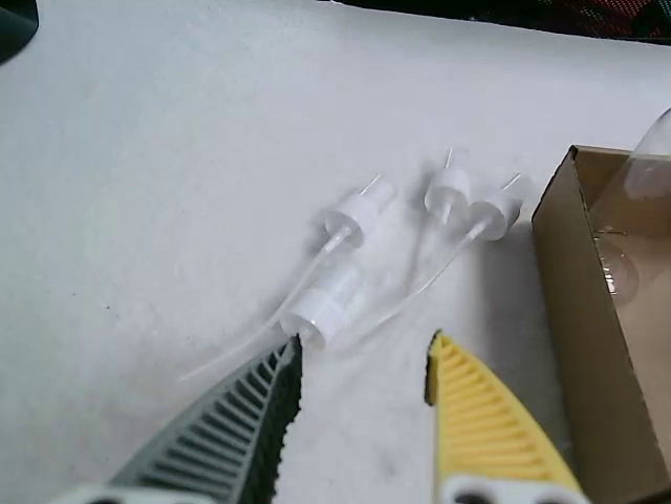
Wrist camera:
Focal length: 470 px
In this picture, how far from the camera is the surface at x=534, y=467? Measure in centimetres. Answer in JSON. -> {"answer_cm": 8.6}
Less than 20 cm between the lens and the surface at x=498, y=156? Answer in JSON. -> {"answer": false}
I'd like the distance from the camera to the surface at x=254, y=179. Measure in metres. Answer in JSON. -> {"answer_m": 0.271}
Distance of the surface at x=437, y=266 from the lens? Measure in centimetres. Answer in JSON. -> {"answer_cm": 23.9}
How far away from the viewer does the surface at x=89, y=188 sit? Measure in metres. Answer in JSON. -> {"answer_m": 0.255}
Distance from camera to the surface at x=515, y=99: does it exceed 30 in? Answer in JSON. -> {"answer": false}
